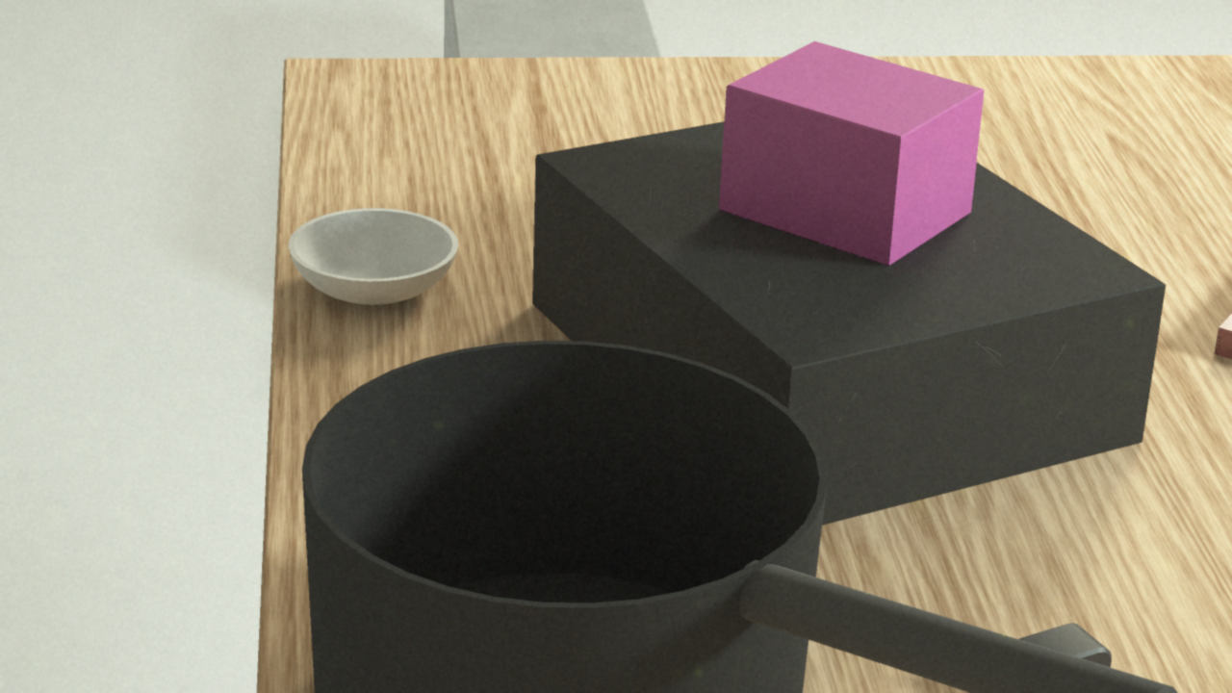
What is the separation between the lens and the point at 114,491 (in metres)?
2.765

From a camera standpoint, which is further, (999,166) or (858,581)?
(999,166)

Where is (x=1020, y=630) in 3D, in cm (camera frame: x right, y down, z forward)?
(17.3, 12.1, 109.3)

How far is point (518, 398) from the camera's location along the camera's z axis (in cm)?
107.2

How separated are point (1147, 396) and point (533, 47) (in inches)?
79.83

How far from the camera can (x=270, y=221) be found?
338.0 centimetres

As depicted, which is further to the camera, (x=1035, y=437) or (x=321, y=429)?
(x=1035, y=437)

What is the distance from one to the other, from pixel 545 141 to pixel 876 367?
1.490ft

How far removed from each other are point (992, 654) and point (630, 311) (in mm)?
433

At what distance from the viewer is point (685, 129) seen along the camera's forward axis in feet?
4.403

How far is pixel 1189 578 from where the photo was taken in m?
1.134

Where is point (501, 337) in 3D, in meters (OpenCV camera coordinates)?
(-0.059, -0.005, 1.314)

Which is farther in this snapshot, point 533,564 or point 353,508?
point 533,564

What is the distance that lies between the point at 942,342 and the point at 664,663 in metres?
0.293

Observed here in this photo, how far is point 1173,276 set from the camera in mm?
1405

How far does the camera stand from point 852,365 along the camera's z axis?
112.8 cm

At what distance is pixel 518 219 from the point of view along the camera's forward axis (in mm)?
1441
